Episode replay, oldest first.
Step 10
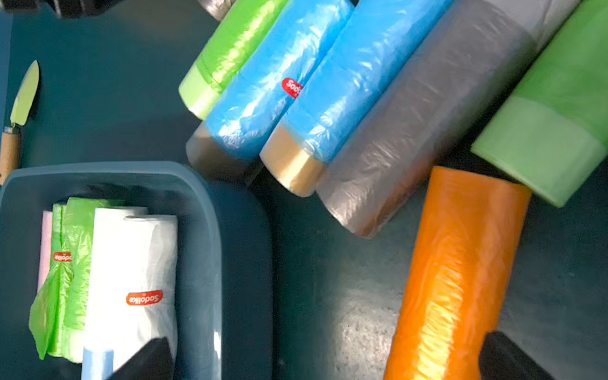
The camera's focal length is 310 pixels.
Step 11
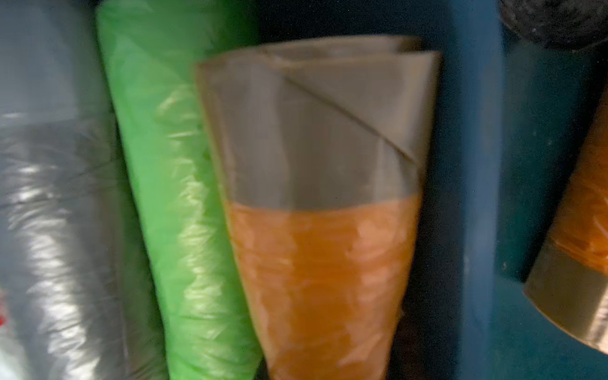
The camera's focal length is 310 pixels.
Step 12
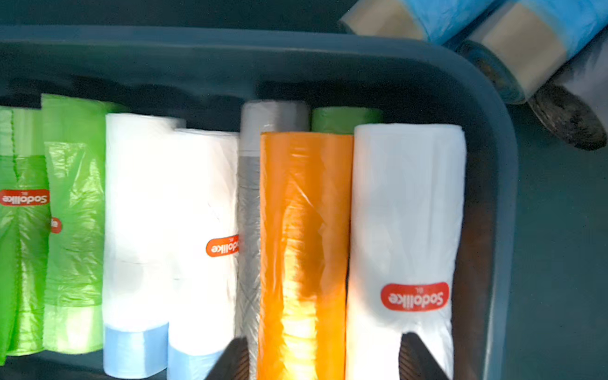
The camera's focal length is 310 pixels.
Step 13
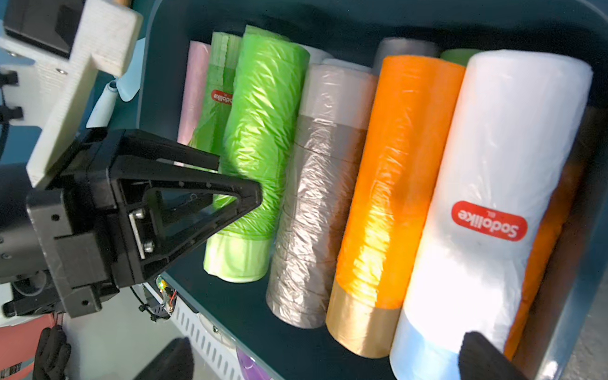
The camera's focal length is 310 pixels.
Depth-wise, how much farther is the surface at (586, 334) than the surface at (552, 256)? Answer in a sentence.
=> Seen from the camera, the surface at (586, 334) lies further off than the surface at (552, 256) by about 3.1 centimeters.
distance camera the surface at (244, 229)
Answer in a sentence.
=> The surface at (244, 229) has a depth from the camera of 20.3 centimeters.
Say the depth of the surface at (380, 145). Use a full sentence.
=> The distance between the camera and the surface at (380, 145) comes out to 16.0 centimeters.
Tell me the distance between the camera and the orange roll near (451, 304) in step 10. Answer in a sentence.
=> The orange roll near (451, 304) in step 10 lies at roughly 14.3 centimeters from the camera.
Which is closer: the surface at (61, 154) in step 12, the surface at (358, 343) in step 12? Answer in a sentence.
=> Between the surface at (358, 343) in step 12 and the surface at (61, 154) in step 12, the nearer to the camera turns out to be the surface at (358, 343) in step 12.
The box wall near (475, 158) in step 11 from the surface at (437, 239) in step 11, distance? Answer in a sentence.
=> The straight-line distance between the box wall near (475, 158) in step 11 and the surface at (437, 239) in step 11 is 2.0 centimeters.
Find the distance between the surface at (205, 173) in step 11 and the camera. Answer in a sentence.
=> Relative to the camera, the surface at (205, 173) in step 11 sits at a depth of 8.6 centimeters.
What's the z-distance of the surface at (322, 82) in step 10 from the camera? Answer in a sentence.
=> The surface at (322, 82) in step 10 appears at a camera distance of 18.2 centimeters.
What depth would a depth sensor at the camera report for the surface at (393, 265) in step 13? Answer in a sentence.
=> The surface at (393, 265) in step 13 lies at roughly 16.1 centimeters from the camera.
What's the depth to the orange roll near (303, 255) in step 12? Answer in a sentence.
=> The depth of the orange roll near (303, 255) in step 12 is 13.6 centimeters.
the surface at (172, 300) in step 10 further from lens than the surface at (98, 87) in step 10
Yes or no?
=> no
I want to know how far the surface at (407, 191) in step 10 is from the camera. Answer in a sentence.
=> From where the picture was taken, the surface at (407, 191) in step 10 is about 16.7 centimeters away.
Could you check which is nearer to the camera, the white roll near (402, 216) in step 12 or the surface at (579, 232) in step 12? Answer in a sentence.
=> Looking at the white roll near (402, 216) in step 12 and the surface at (579, 232) in step 12, the camera sits closer to the white roll near (402, 216) in step 12.
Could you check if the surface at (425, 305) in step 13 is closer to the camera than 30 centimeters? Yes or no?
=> yes
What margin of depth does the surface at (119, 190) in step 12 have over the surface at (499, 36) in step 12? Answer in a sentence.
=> Subtracting the depth of the surface at (499, 36) in step 12 from that of the surface at (119, 190) in step 12 gives 2.8 centimeters.
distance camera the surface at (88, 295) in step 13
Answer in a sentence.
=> The depth of the surface at (88, 295) in step 13 is 16.4 centimeters.
